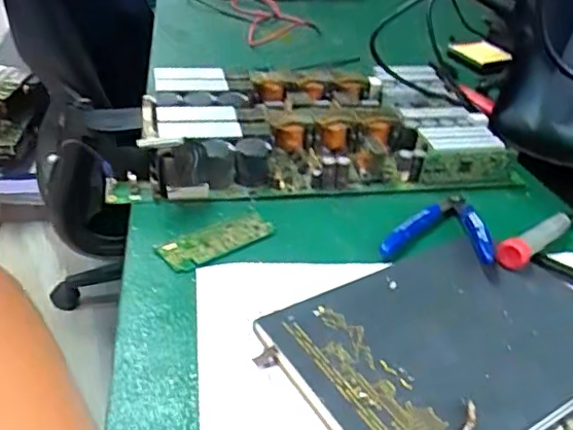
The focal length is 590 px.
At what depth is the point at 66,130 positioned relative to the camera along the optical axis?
894mm

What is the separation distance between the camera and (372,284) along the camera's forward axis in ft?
1.310

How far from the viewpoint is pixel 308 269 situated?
1.347 feet

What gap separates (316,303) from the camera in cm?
37.7

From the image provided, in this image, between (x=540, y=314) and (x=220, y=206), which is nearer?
(x=540, y=314)

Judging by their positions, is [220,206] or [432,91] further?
[432,91]

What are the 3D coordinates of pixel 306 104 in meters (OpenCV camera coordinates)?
(0.019, -0.108, 0.572)

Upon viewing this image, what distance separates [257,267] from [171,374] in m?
0.103

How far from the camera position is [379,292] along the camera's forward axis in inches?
15.45

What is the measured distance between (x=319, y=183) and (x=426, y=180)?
3.99 inches

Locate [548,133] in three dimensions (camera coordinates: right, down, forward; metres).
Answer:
(0.234, -0.073, 0.524)

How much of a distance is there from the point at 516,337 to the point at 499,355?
0.073 feet

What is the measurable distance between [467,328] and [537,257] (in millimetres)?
109

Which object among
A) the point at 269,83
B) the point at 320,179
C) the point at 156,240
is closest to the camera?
the point at 156,240

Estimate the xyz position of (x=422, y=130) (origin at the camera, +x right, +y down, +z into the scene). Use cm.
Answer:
(12.8, -8.0, 55.3)

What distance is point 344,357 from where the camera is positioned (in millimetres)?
336

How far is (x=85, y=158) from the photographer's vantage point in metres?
0.893

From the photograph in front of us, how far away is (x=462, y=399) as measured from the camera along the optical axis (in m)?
0.318

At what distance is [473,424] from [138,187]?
311mm

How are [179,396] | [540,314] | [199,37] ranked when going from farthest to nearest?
1. [199,37]
2. [540,314]
3. [179,396]

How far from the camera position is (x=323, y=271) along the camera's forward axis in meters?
0.409

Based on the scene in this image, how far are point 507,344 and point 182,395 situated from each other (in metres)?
0.197
